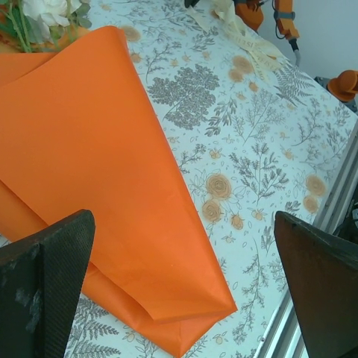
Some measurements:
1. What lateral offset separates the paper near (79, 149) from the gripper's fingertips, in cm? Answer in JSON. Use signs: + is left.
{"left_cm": 11}
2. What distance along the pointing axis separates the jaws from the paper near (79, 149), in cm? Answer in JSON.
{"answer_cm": 15}
